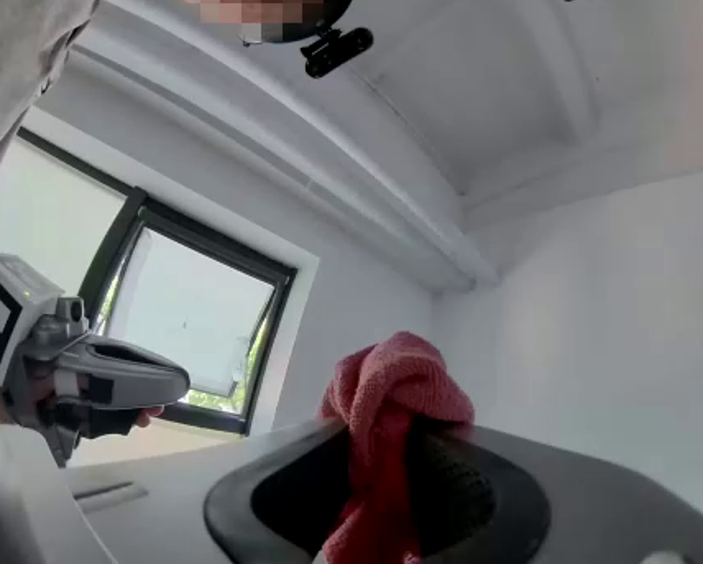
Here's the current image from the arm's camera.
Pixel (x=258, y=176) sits 110 centimeters from the camera.
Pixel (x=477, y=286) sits 159 centimeters from the camera.
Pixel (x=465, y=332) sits 152 centimeters from the camera.
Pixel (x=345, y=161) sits 98 centimeters from the camera.
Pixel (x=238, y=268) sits 128 centimeters from the camera.
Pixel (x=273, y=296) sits 140 centimeters from the camera.
